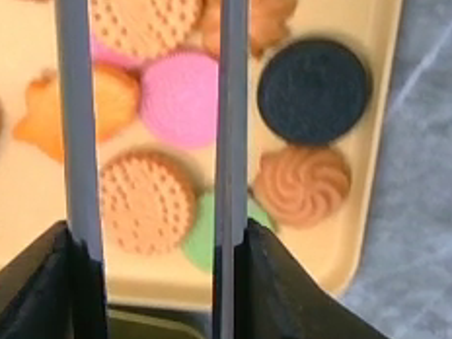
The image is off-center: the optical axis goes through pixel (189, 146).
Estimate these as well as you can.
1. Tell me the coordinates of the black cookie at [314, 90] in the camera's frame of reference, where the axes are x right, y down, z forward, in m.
(0.053, -0.023, 0.318)
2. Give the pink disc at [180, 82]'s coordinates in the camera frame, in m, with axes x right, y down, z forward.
(-0.003, -0.027, 0.326)
